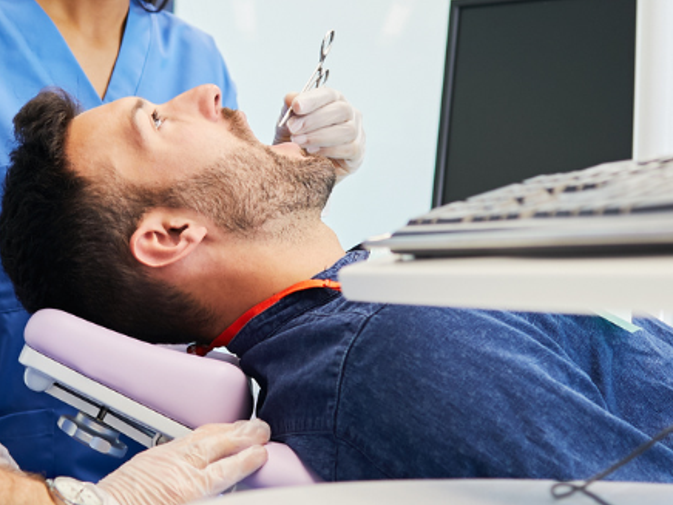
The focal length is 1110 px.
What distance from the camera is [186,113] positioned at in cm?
144

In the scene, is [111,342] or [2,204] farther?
[2,204]

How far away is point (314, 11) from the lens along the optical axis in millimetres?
3208

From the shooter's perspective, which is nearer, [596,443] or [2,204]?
[596,443]

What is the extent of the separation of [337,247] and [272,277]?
0.46ft

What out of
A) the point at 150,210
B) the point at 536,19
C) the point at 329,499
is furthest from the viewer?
the point at 536,19

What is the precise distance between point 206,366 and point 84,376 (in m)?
0.12

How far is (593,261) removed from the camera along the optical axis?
0.46m

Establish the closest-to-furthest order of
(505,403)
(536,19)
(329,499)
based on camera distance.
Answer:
(329,499), (505,403), (536,19)

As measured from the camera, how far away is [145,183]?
1376 millimetres

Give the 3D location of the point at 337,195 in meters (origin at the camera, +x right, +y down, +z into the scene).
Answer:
(0.00, -0.17, 3.20)

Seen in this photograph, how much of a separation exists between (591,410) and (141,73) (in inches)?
38.8

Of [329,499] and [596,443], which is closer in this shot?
[329,499]

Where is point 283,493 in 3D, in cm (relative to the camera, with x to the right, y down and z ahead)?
(-3, 13, 60)

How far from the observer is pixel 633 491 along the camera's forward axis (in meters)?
0.69

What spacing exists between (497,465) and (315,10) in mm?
2451

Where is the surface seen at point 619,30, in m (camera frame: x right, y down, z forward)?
(0.50, -0.40, 2.02)

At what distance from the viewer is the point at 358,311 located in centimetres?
112

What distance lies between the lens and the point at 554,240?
0.48 metres

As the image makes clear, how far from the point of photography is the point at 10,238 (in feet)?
4.48

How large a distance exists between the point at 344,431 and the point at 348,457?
0.02m

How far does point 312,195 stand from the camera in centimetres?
147

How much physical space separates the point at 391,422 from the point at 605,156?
1.16 meters
